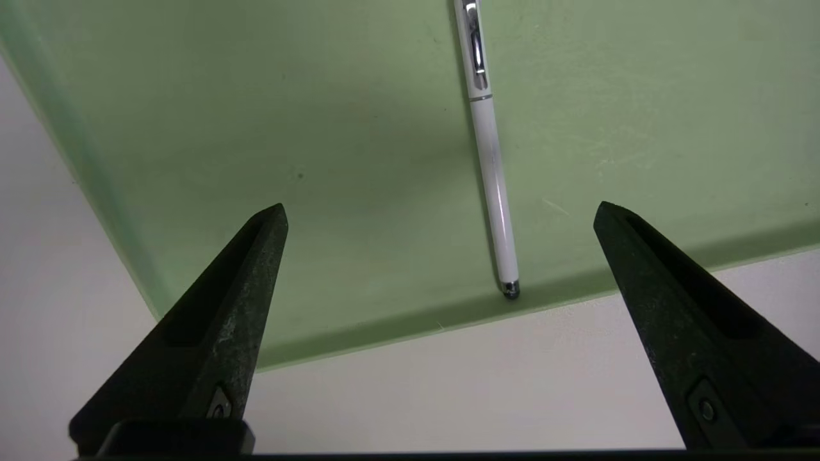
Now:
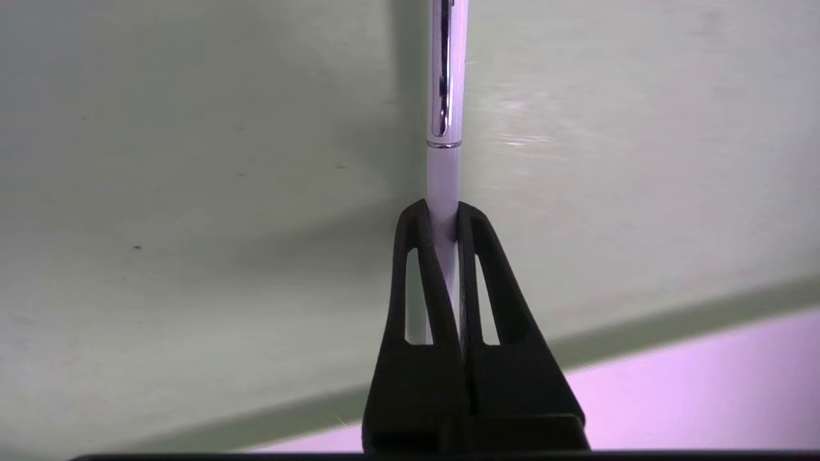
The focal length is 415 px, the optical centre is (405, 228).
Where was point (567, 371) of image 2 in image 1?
hidden
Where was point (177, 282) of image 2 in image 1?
[330, 207]
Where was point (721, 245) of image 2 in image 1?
[795, 188]
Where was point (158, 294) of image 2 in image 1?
[316, 217]
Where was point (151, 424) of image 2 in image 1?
[298, 330]
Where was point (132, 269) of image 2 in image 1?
[301, 196]
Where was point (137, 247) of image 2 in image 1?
[307, 178]
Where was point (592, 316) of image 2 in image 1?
hidden
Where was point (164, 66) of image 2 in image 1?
[340, 46]
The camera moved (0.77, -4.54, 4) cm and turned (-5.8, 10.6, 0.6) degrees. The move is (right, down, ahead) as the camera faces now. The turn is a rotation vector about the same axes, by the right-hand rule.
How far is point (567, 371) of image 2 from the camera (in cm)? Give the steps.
Same point in image 1: hidden, so can't triangulate
Depth by eye ≈ 18.4 cm
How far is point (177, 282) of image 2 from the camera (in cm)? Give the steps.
Same point in image 1: (330, 207)
Lens distortion: small
With the camera's turn undone = (330, 207) rotated by (5.8, -10.6, -0.6) degrees = (245, 163)
Shift in y = 163 − 282 = -119 px
Pixels from centre = 163 − 228 = -65 px
Depth = (focal length × move down − pixels from centre × move ahead) ÷ shift = (415 × (-4.54) − (-65) × 4) ÷ (-119) = (-1884.1 − (-260)) ÷ (-119) = -1624.1 ÷ (-119) = 13.6 cm
